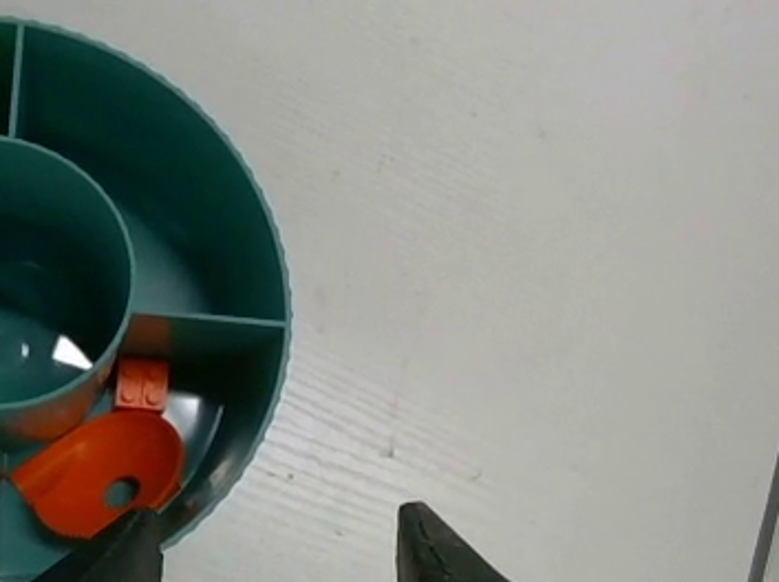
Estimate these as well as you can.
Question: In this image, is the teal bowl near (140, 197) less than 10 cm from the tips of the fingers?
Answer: no

